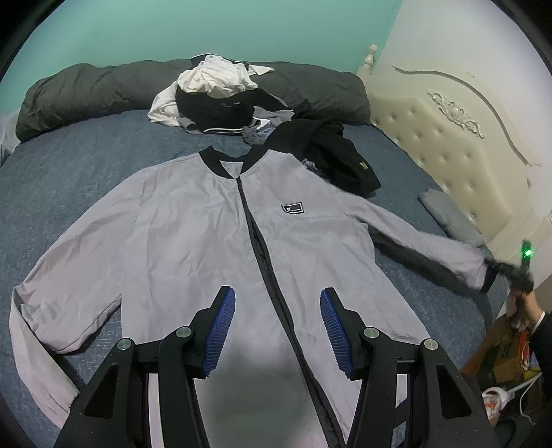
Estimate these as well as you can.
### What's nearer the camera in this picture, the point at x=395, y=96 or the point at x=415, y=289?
The point at x=415, y=289

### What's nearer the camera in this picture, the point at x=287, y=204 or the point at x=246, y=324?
The point at x=246, y=324

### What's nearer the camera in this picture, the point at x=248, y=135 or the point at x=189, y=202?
The point at x=189, y=202

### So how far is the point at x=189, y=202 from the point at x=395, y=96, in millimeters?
1220 mm

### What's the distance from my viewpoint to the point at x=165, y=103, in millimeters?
532 mm

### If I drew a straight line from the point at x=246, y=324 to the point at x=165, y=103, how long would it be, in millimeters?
704 mm

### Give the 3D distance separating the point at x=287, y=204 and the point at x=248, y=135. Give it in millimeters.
307 mm

